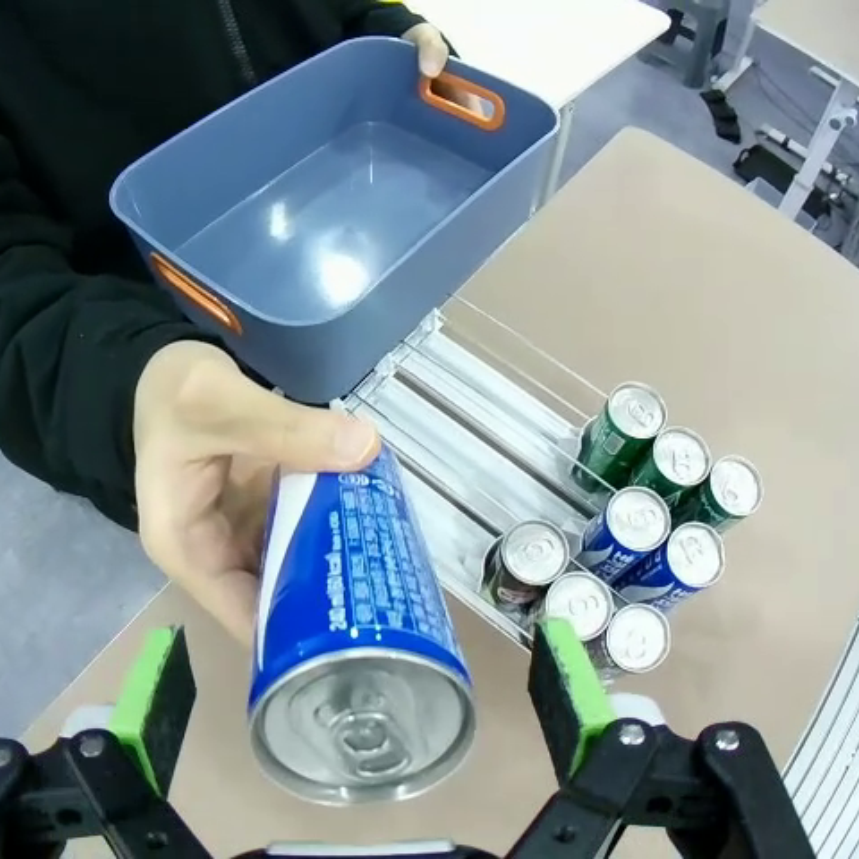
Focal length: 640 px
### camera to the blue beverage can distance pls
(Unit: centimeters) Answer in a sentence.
It's 12.3 centimeters away.

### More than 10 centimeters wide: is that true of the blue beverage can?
no

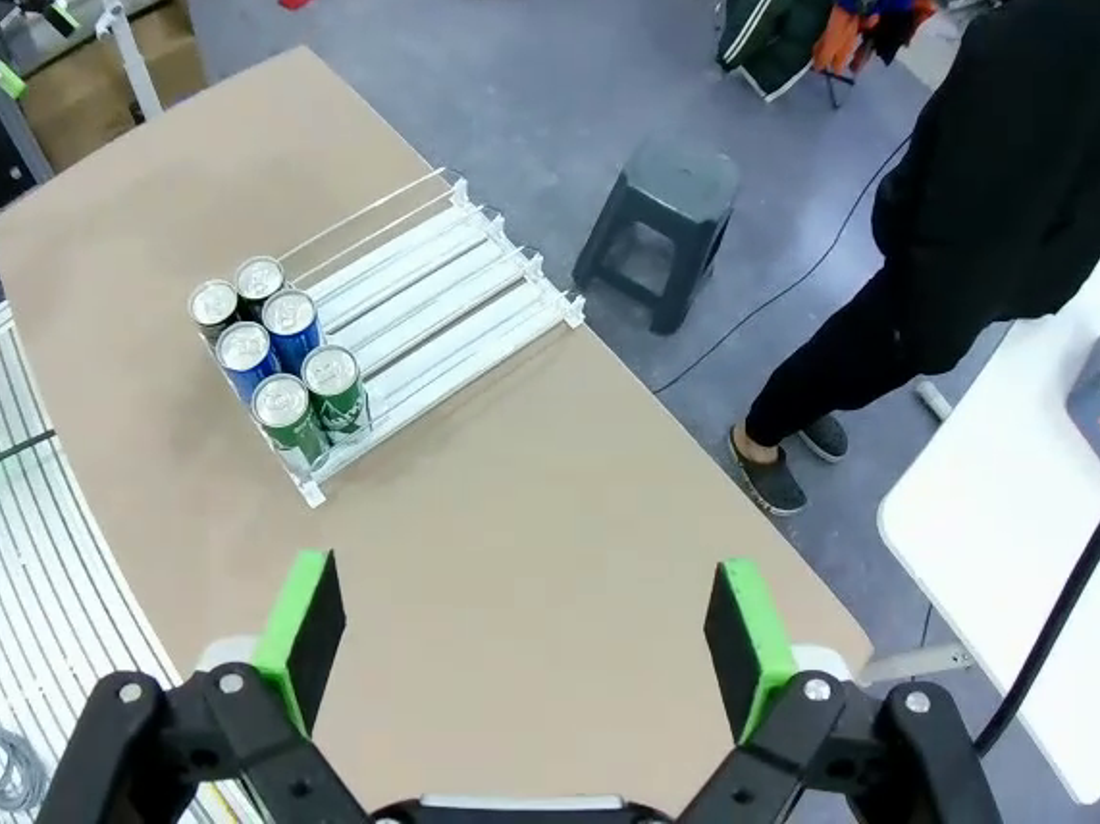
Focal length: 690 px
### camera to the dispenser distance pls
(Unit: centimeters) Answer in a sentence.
It's 81.5 centimeters away.

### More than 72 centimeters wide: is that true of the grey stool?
no

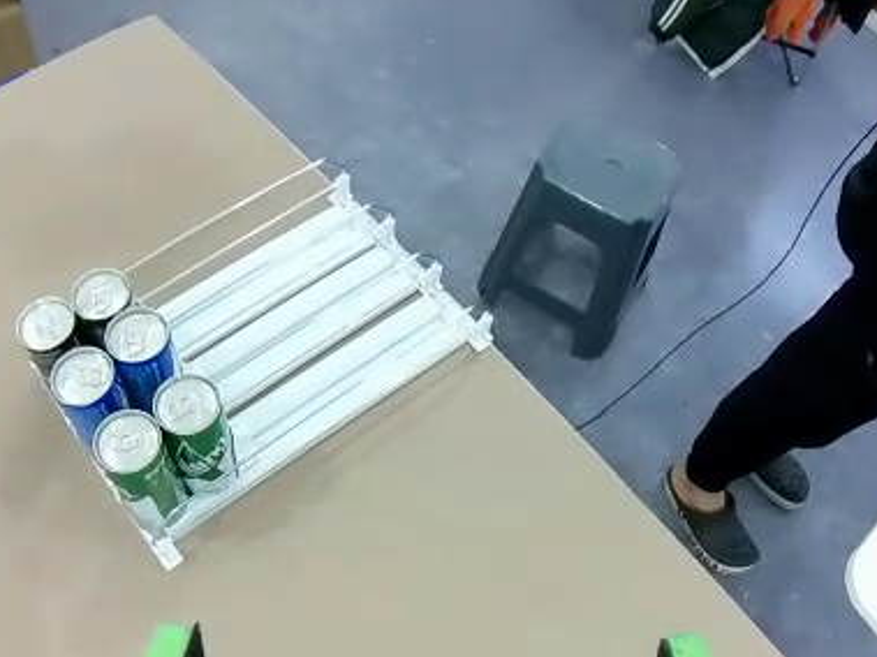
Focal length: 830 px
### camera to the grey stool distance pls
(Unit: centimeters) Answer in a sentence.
It's 157.0 centimeters away.

